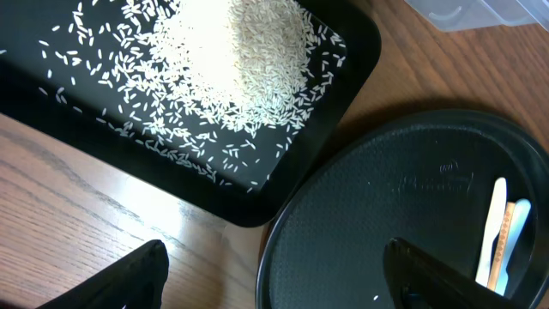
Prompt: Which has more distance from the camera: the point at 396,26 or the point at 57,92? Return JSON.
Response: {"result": "point at 396,26"}

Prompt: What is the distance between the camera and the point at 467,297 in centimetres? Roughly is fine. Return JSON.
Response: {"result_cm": 6}

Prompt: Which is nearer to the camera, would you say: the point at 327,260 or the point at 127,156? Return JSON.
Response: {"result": "point at 127,156"}

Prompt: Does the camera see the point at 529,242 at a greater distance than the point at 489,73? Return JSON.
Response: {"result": true}

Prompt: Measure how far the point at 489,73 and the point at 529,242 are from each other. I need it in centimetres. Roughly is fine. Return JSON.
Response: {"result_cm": 22}

